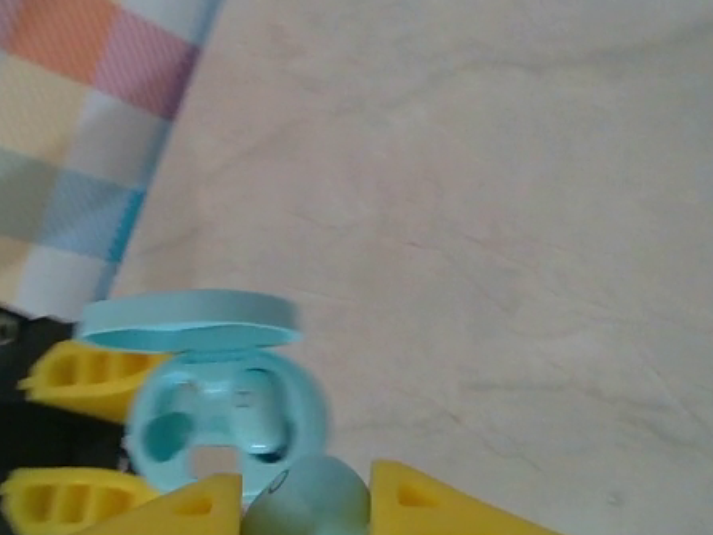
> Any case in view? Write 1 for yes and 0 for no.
1
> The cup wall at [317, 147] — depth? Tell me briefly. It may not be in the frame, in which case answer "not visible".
not visible
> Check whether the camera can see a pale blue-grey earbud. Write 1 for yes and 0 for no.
1
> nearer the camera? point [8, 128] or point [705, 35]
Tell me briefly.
It looks like point [705, 35] is nearer.
